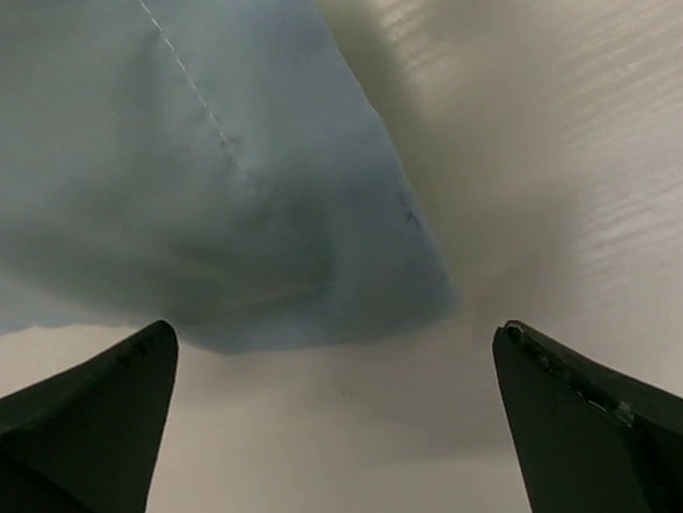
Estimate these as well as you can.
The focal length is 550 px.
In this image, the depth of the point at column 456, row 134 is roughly 14.7 centimetres.
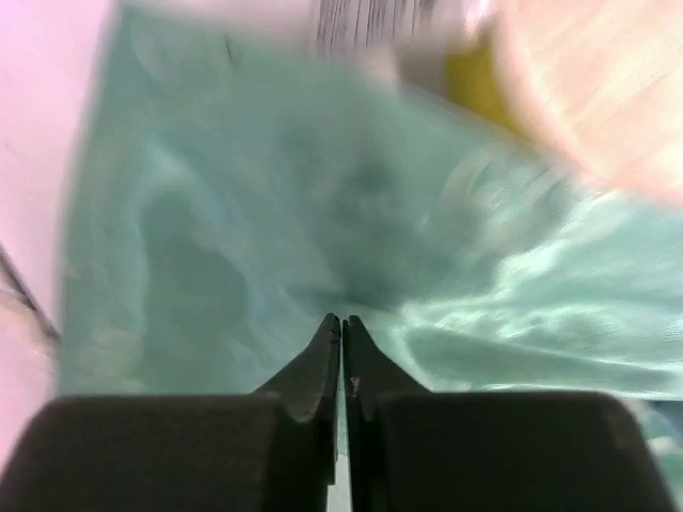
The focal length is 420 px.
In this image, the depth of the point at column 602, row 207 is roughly 14.7 centimetres.
